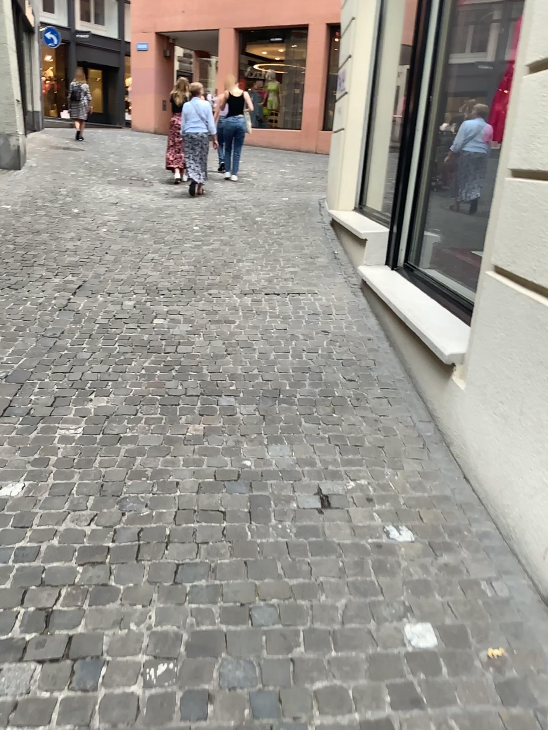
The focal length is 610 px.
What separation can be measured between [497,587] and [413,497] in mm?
545

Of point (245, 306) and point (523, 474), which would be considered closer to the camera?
point (523, 474)

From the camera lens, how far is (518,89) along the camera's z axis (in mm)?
2286

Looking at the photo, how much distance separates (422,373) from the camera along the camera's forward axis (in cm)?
346

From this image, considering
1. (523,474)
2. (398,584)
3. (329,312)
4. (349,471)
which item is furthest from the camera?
(329,312)

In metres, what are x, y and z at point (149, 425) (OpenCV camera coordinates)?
(-0.60, 0.29, 2.95)

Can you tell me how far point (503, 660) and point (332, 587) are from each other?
53cm

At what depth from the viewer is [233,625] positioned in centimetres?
179

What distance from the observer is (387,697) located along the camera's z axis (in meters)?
1.57

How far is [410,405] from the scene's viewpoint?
3.31m

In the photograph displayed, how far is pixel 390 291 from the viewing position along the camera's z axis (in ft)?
13.8

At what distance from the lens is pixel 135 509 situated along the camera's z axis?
7.58 ft

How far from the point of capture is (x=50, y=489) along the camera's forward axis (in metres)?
2.42

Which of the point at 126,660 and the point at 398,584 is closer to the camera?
the point at 126,660

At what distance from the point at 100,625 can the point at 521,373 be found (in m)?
1.64

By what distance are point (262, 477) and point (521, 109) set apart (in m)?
1.75

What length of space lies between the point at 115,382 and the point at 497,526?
2.10m

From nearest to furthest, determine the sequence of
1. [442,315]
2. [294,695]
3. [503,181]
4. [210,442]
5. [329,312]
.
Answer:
[294,695] < [503,181] < [210,442] < [442,315] < [329,312]

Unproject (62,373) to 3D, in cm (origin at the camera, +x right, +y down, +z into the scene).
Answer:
(-120, 5, 347)

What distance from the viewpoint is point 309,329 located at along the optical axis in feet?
13.9

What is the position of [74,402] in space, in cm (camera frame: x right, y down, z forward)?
(-103, 19, 315)

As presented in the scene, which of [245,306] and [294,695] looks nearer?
[294,695]

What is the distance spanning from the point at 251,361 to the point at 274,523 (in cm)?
157
